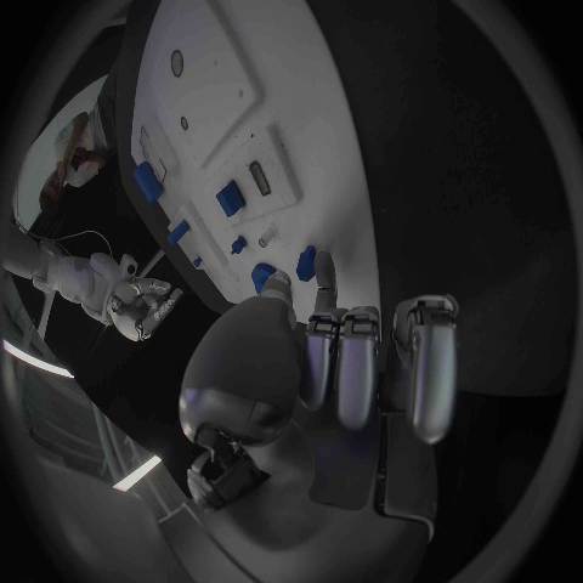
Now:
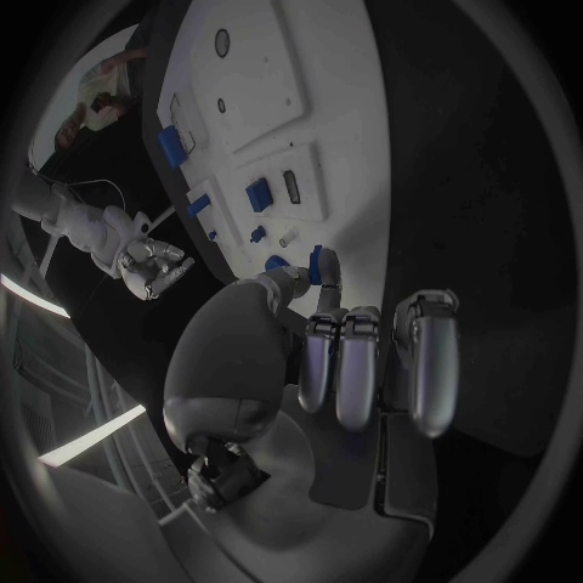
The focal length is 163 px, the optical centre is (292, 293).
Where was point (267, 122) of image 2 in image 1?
[226, 121]
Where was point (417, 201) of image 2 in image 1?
[389, 145]
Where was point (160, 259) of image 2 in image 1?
[148, 296]
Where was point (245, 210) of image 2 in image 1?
[221, 221]
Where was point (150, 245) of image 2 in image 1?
[136, 284]
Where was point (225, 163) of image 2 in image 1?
[196, 181]
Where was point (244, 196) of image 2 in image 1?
[216, 204]
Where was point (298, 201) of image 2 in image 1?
[268, 191]
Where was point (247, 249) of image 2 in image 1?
[232, 267]
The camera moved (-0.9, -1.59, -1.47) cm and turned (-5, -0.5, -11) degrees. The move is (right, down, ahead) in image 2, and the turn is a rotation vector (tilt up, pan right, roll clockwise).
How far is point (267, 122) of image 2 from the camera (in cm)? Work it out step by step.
Same point in image 1: (226, 121)
Lens distortion: too large to triangulate
Depth by eye ~ 9.7 cm
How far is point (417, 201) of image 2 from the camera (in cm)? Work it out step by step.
Same point in image 1: (389, 145)
Lens distortion: too large to triangulate
Depth by eye ~ 7.9 cm
